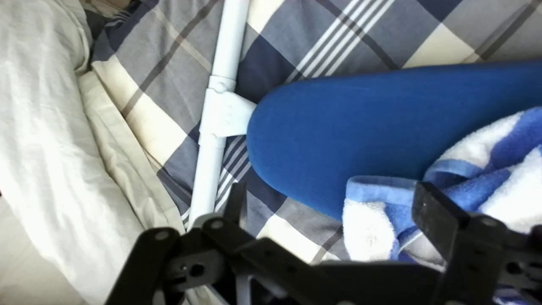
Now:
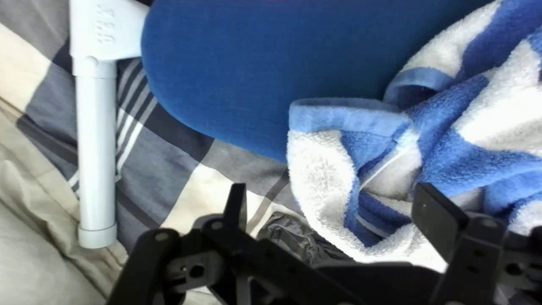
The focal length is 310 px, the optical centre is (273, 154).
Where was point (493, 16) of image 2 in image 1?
[514, 125]
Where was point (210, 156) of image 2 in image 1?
[283, 209]
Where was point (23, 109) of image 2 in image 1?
[162, 164]
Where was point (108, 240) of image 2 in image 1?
hidden
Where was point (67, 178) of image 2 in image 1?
[181, 214]
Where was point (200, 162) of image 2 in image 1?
[274, 213]
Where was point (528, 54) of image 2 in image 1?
[538, 159]
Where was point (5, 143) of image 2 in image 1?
[149, 186]
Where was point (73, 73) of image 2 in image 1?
[199, 143]
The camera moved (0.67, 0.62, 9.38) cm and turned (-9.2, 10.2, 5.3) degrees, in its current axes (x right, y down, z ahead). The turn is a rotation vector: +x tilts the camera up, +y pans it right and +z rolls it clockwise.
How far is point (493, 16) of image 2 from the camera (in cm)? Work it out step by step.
Match in image 1: (514, 125)
Lens distortion: small
Without the rotation = (514, 125) rotated by (9.2, -10.2, -5.3) degrees = (436, 61)
Disparity in x = 436 − 493 = -57 px
Pixels from centre = 436 − 273 = 163 px
Depth = (focal length × move right − pixels from centre × move ahead) ÷ disparity = (310 × 0.67 − 163 × 9.38) ÷ (-57) = (207.7 − 1528.94) ÷ (-57) = -1321.24 ÷ (-57) = 23.2 cm
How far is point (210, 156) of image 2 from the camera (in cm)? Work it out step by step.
Match in image 1: (283, 209)
Lens distortion: small
Without the rotation = (283, 209) rotated by (9.2, -10.2, -5.3) degrees = (230, 160)
Disparity in x = 230 − 210 = 20 px
Pixels from centre = 230 − 273 = -43 px
Depth = (focal length × move right − pixels from centre × move ahead) ÷ disparity = (310 × 0.67 − (-43) × 9.38) ÷ 20 = (207.7 − (-403.34)) ÷ 20 = 611.04 ÷ 20 = 30.6 cm
